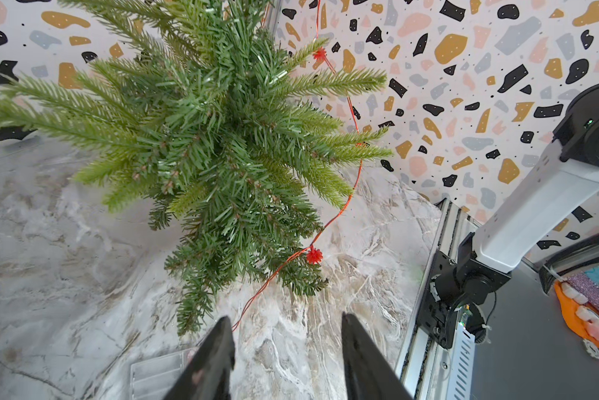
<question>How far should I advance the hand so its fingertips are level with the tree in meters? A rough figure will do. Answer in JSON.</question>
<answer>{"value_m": 0.13}</answer>
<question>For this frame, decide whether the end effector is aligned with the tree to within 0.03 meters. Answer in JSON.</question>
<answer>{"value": false}</answer>
